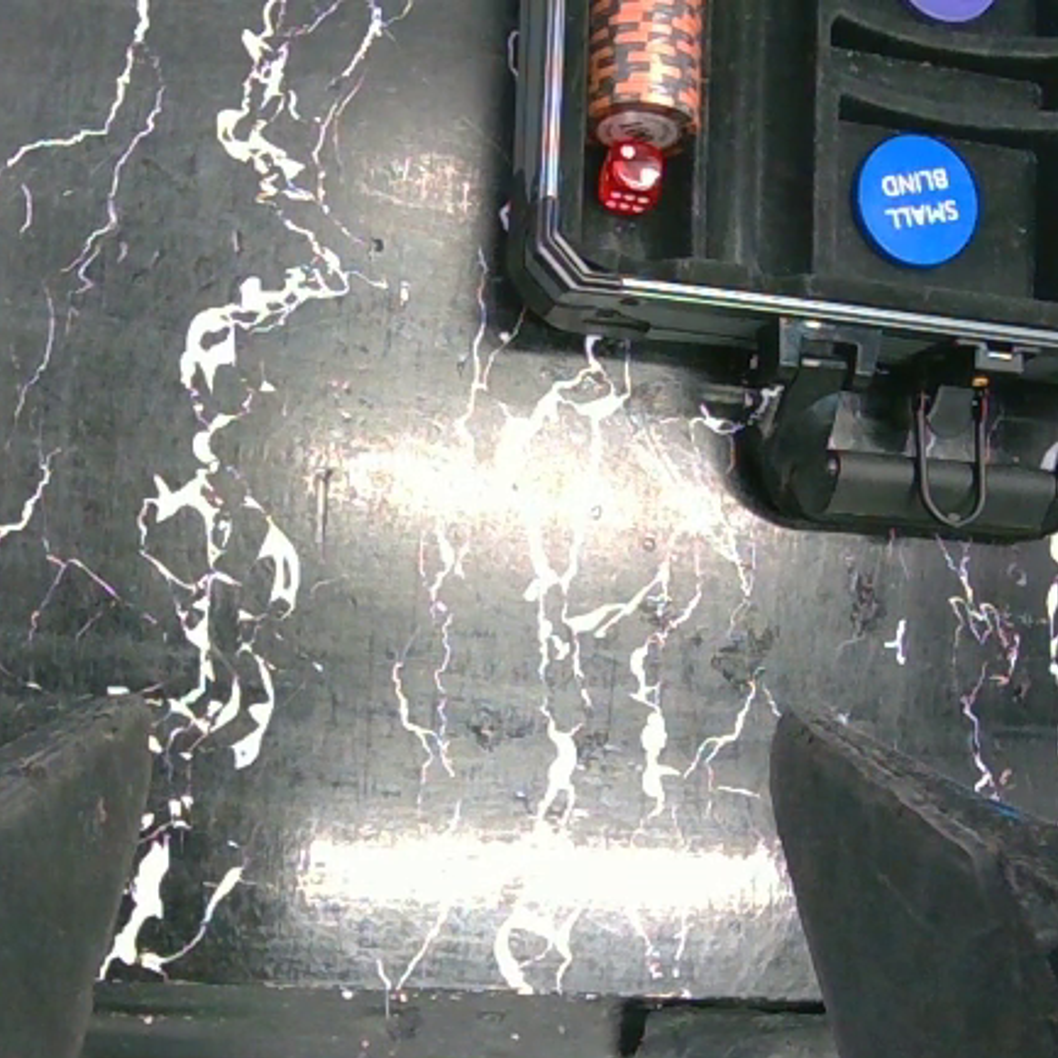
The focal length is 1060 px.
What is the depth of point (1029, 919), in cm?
8.1
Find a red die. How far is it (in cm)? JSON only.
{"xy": [631, 177], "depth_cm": 34.9}
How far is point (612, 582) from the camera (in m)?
0.368
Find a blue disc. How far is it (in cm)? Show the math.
Position in the image: (919, 196)
Edge pixels: (871, 155), (964, 248)
Size in pixels = sqrt((964 - 871)^2 + (248 - 155)^2) = 132 px
Actual size: about 4.9 cm
Depth = focal length * actual size / size in pixels = 1060 * 4.9 / 132 = 39.3 cm
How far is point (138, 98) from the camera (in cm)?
34.2
